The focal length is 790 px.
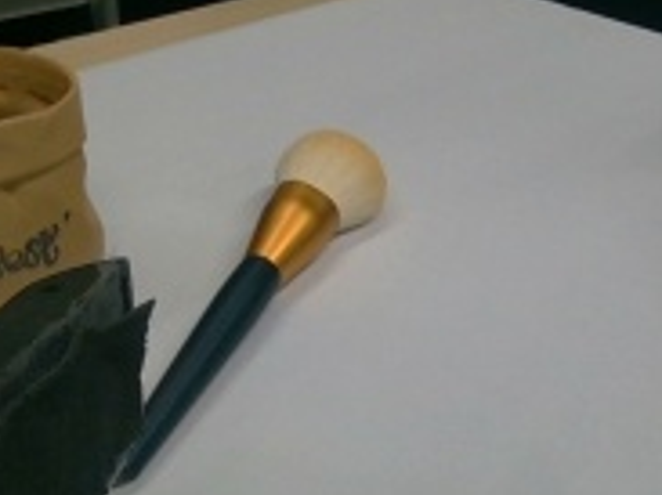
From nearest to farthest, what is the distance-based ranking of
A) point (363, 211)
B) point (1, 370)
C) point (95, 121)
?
point (1, 370) → point (363, 211) → point (95, 121)

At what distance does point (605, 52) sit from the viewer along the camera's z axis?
21.87 inches

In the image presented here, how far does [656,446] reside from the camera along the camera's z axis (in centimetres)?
24.7

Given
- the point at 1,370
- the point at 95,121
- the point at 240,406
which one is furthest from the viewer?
the point at 95,121

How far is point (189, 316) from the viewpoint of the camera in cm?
28.9

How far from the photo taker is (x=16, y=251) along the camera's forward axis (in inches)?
10.09

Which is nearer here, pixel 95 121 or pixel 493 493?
pixel 493 493

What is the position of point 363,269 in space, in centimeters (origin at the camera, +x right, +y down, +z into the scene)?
(1.4, 0.9, 31.9)

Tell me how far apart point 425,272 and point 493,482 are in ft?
0.35

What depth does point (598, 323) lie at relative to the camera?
0.30 m

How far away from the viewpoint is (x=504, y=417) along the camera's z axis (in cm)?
25.5

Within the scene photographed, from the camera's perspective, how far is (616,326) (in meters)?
0.30

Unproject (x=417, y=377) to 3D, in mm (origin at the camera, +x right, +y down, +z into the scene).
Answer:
(30, 45, 268)

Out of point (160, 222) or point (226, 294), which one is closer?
point (226, 294)

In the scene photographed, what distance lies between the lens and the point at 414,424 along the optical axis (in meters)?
0.25

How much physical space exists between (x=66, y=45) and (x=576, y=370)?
1.417 feet

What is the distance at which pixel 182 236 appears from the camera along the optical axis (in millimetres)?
330

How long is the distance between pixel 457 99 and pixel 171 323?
0.25 m

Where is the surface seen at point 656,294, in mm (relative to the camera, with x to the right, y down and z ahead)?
(135, 20, 316)

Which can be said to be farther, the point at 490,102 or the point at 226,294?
the point at 490,102

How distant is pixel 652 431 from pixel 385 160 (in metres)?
0.20

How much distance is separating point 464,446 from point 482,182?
6.83 inches
